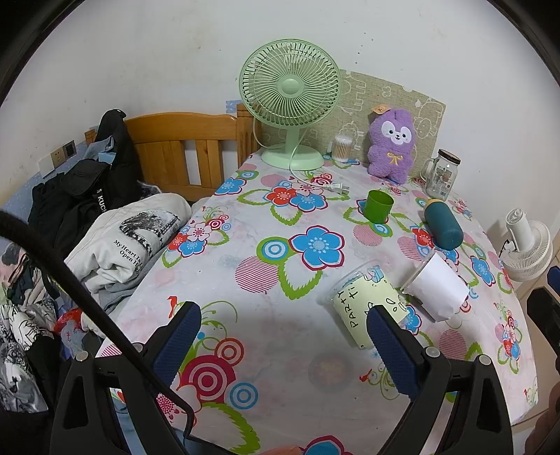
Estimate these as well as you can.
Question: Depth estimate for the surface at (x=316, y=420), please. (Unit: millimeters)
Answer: 149

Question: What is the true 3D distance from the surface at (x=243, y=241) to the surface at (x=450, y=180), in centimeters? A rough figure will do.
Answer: 56

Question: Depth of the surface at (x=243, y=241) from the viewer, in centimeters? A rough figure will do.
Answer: 32

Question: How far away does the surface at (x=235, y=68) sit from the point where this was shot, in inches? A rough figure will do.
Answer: 19

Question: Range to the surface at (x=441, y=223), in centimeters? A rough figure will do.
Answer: 33

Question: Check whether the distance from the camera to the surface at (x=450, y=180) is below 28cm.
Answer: No.

